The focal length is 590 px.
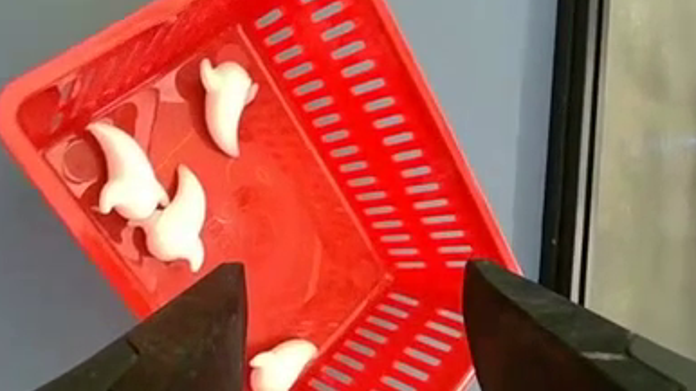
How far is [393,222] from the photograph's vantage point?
0.232 metres

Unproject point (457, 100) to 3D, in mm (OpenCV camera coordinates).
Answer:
(51, -45, 286)

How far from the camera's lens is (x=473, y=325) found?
10.2 cm

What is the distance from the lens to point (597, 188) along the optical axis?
33.0 centimetres

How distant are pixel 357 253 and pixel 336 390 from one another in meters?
0.055

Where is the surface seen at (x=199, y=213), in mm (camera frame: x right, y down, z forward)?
(-49, 6, 188)

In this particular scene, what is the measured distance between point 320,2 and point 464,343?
0.413 ft

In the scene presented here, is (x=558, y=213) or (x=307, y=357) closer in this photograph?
(x=307, y=357)

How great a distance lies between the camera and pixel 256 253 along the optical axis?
0.693 ft

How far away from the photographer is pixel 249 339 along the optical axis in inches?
8.19

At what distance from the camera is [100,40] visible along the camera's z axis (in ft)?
0.409

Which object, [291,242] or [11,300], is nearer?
[11,300]

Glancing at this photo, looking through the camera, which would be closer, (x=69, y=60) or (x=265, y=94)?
(x=69, y=60)

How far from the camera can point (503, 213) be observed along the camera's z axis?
304mm

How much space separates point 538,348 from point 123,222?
138 mm

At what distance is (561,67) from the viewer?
13.03 inches

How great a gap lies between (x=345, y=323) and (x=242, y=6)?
0.413 feet

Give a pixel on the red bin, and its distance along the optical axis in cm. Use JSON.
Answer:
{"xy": [282, 182], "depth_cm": 21.9}
